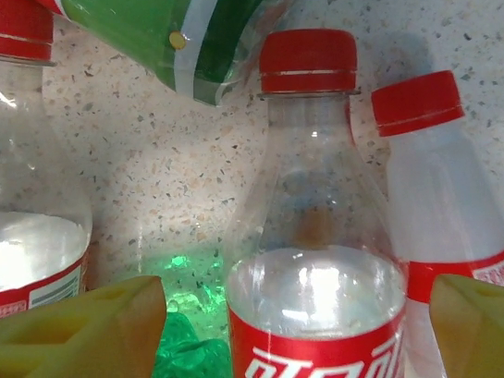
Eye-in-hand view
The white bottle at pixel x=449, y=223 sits 11.8 centimeters from the camera.
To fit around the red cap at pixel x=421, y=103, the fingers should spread 1.6 centimeters.
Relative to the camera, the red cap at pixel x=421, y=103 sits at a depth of 11.8 centimeters.
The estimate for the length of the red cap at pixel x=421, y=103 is 2.8 centimeters.
